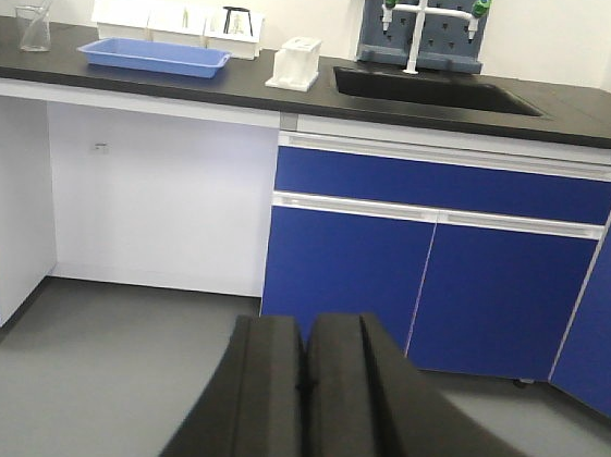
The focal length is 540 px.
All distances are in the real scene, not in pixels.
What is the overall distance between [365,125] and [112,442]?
90.0 cm

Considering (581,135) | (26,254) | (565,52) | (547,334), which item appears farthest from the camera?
(565,52)

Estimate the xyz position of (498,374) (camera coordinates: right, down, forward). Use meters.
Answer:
(0.507, 0.386, 1.447)

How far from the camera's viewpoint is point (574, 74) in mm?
1815

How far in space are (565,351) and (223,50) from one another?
1.23 m

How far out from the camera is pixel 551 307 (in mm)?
1358

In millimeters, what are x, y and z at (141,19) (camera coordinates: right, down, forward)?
(-463, -591, 1507)

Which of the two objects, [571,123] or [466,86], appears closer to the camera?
[571,123]

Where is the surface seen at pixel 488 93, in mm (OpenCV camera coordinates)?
(548, -407, 1615)

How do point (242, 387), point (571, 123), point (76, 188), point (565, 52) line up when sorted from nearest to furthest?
point (242, 387)
point (571, 123)
point (76, 188)
point (565, 52)

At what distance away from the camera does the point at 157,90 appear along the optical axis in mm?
1125

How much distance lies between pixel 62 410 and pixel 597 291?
129.9 centimetres

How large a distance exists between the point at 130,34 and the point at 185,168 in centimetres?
40.7

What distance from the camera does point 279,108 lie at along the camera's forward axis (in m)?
1.14

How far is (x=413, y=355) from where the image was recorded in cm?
143.5

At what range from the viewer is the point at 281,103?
1.14 m

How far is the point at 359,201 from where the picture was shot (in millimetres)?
1247

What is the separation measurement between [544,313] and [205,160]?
1002 millimetres

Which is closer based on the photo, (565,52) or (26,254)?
(26,254)

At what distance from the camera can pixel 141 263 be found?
172.4cm

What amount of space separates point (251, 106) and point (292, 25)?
29.20 inches

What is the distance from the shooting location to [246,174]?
159.3 centimetres

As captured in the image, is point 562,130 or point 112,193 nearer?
point 562,130
